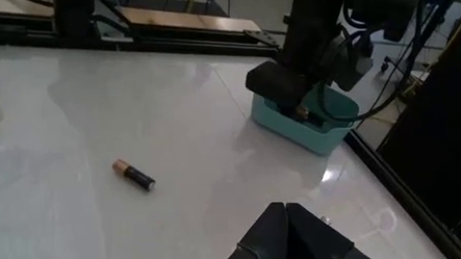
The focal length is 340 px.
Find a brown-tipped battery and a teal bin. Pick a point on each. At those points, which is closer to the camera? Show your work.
Brown-tipped battery: pixel (121, 166), depth ≈ 36.4 cm
Teal bin: pixel (321, 138), depth ≈ 47.6 cm
Comparison: 36.4 < 47.6
Closer: brown-tipped battery
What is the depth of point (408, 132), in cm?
162.9
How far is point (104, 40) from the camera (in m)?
0.539
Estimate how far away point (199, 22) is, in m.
0.698
